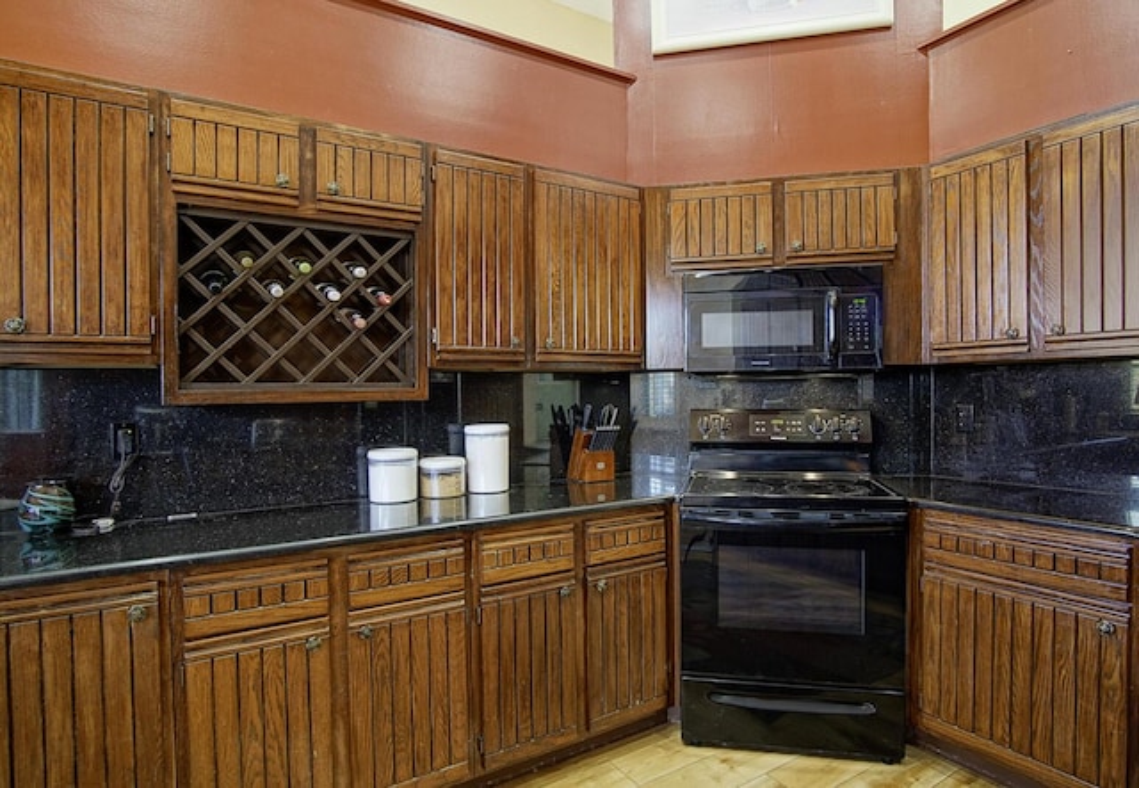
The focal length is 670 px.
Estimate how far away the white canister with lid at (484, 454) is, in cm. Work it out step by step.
Opposite edges: (486, 422), (486, 494)
Real span: about 27.0 cm
Span in pixels = 494 - 422 = 72 px
Depth = focal length * real span / span in pixels = 670 * 27.0 / 72 = 251.2 cm
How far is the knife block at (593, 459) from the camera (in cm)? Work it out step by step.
Opposite edges: (591, 430), (591, 483)
Real span: about 22.8 cm
Span in pixels = 483 - 430 = 53 px
Depth = focal length * real span / span in pixels = 670 * 22.8 / 53 = 288.2 cm
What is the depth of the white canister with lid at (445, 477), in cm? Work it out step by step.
Opposite edges: (419, 477), (466, 477)
Real span: about 17.0 cm
Span in pixels = 466 - 419 = 47 px
Depth = focal length * real span / span in pixels = 670 * 17.0 / 47 = 242.3 cm
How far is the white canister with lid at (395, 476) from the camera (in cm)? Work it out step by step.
Opposite edges: (392, 447), (392, 504)
Real span: about 20.1 cm
Span in pixels = 504 - 447 = 57 px
Depth = focal length * real span / span in pixels = 670 * 20.1 / 57 = 236.3 cm
